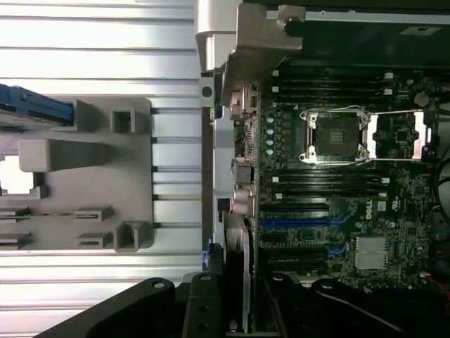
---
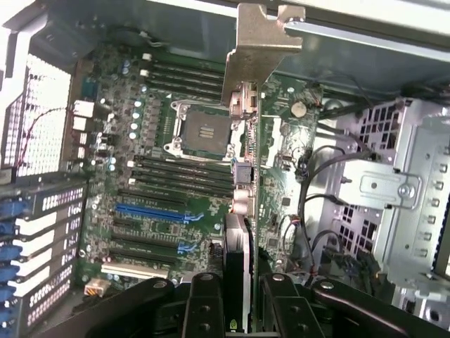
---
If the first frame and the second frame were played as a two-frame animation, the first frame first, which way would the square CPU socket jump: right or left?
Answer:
left
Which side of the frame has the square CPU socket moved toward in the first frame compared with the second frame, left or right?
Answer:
right
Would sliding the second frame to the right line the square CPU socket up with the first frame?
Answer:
yes
